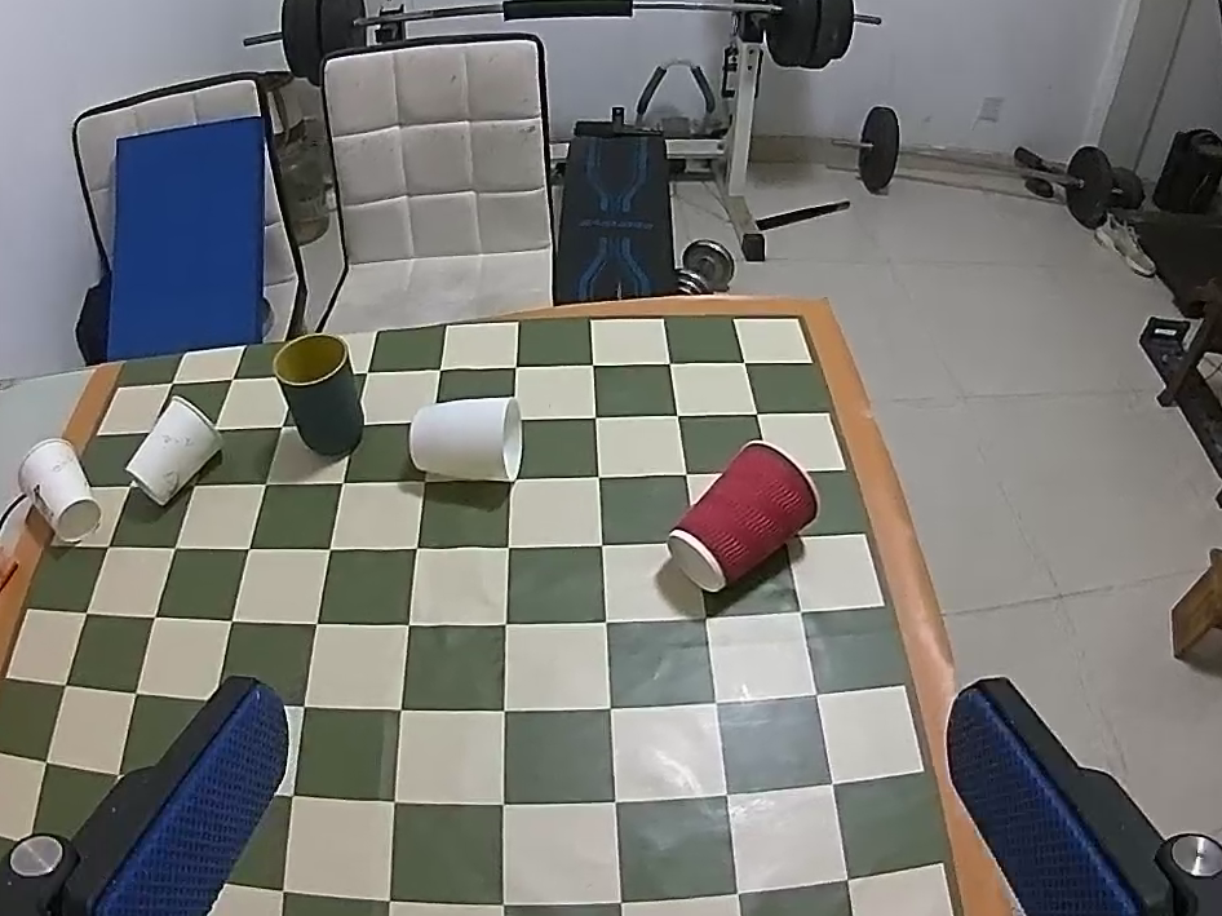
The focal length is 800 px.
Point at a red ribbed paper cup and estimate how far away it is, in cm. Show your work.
Pixel: (755, 507)
Edge pixels: (687, 574), (796, 465)
Apparent size = sqrt((796 - 687)^2 + (574 - 465)^2) = 154 px
Physical size ≈ 12.5 cm
Distance = focal length * physical size / apparent size = 800 * 12.5 / 154 = 64.9 cm
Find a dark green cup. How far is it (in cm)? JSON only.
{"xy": [317, 379], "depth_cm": 67.3}
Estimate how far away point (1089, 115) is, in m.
2.507
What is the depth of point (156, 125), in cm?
118.0
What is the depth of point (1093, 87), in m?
2.408
